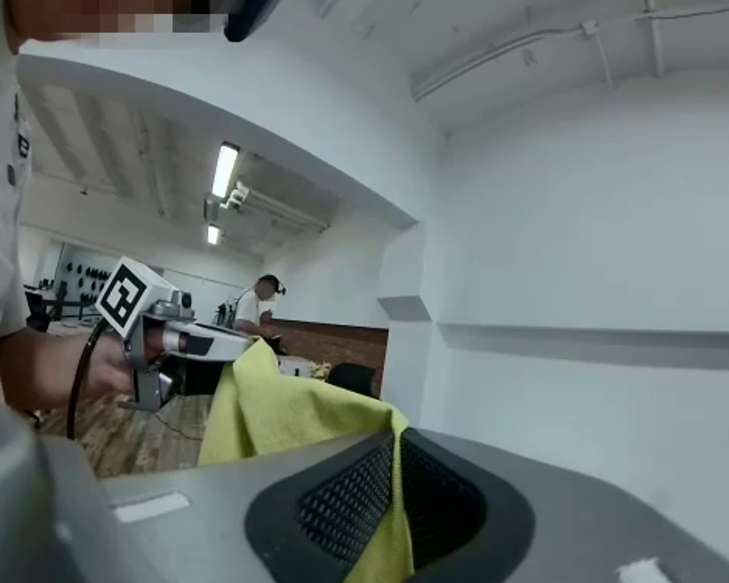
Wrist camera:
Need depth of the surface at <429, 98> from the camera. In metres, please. Depth: 1.515 m.
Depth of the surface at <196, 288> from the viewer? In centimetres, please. Approximately 531.8 cm.
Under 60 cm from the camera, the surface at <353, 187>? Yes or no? No
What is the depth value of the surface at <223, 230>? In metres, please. It's 4.488 m away.
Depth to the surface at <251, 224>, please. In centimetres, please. 441.3 cm from the camera.
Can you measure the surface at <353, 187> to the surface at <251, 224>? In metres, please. Just about 3.798 m.
